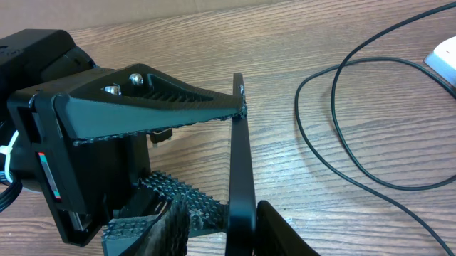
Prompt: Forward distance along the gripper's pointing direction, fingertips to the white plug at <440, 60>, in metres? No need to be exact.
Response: 0.27

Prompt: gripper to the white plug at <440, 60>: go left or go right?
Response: right

